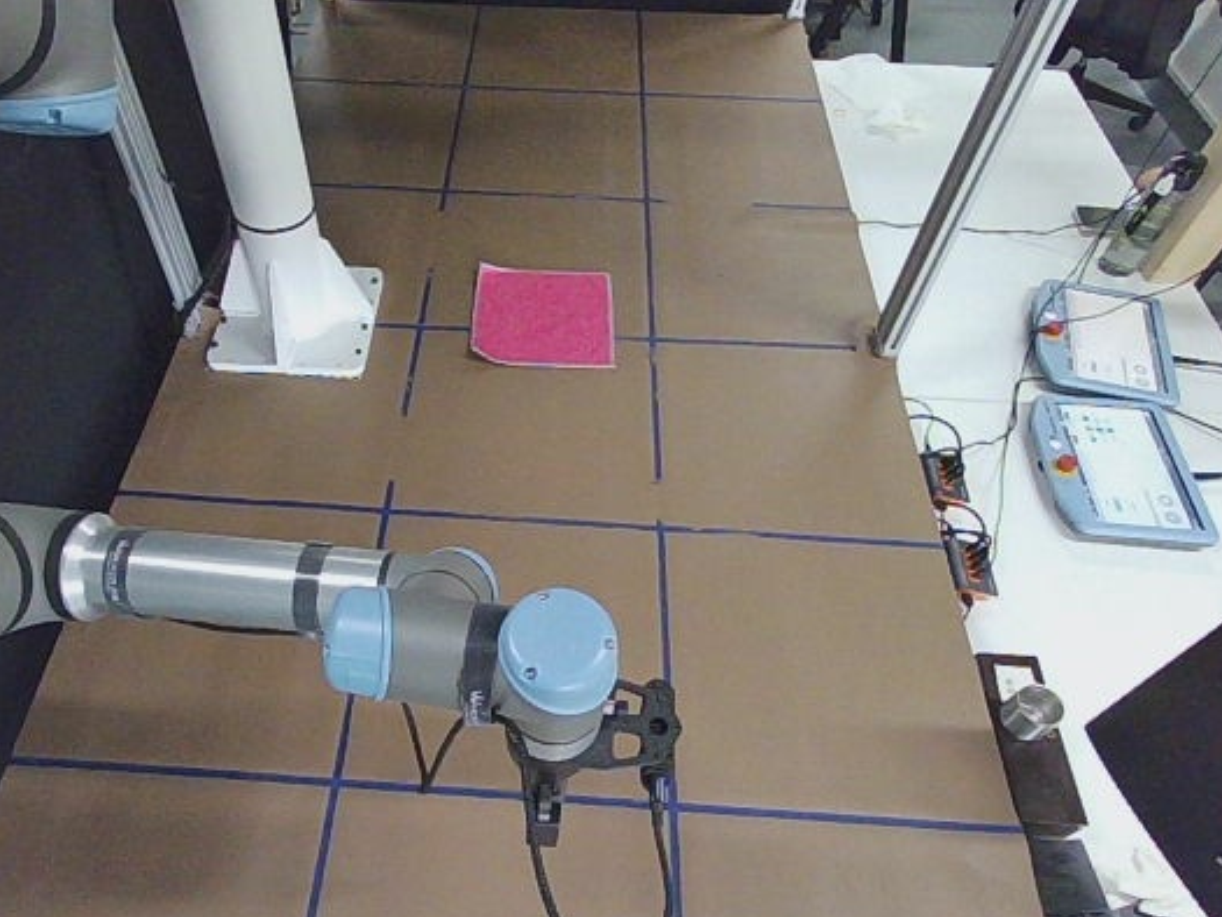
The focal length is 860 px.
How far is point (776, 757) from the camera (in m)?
1.039
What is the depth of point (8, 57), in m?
0.593
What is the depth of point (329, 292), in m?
1.404
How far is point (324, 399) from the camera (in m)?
1.376
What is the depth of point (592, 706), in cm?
55.5
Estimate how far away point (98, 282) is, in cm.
134.3
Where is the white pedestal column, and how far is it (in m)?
(243, 77), 1.084 m
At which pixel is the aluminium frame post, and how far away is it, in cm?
(1029, 38), 102.3 cm
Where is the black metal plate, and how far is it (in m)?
(1041, 778), 1.063 m
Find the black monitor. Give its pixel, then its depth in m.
(1171, 752), 0.894 m
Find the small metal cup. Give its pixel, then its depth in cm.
(1027, 713), 107.9 cm
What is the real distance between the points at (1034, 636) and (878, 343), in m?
0.522
